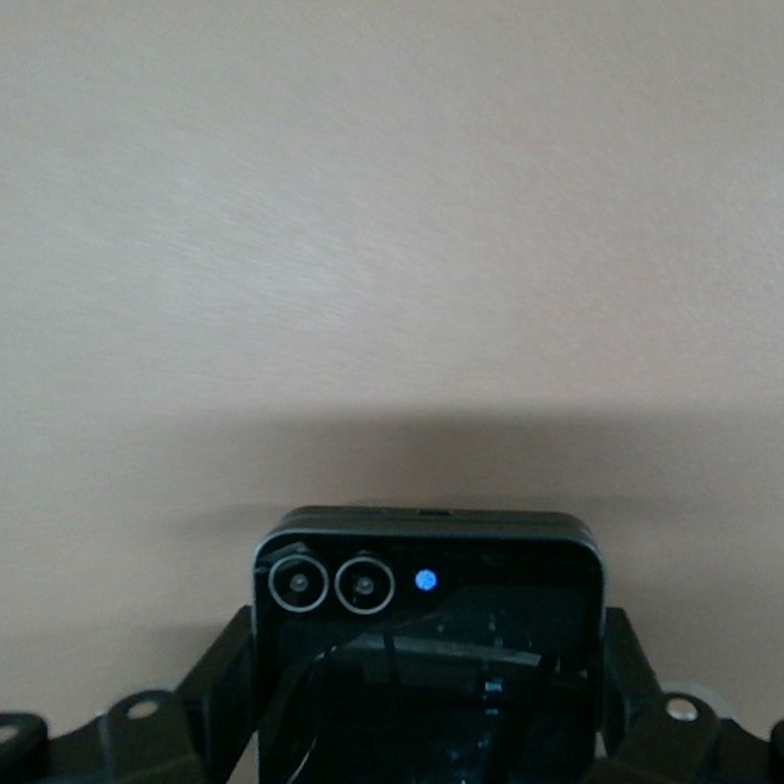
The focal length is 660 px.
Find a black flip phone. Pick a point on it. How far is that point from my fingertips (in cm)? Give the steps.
Where the fingertips would meet: pixel (432, 632), depth ≈ 16.4 cm
Black flip phone: pixel (428, 638), depth ≈ 13.4 cm
Ahead = object depth - fingertip depth = 13.4 - 16.4 = -3.0 cm
Right of the fingertips ≈ 0.1 cm
Down from the fingertips ≈ -1.0 cm
Total distance = √(ahead² + right² + down²) = √((-3.0)² + 0.1² + (-1.0)²) = 3.2 cm
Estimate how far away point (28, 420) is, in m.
0.160
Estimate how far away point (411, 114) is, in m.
0.168
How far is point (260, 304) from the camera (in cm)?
16.5
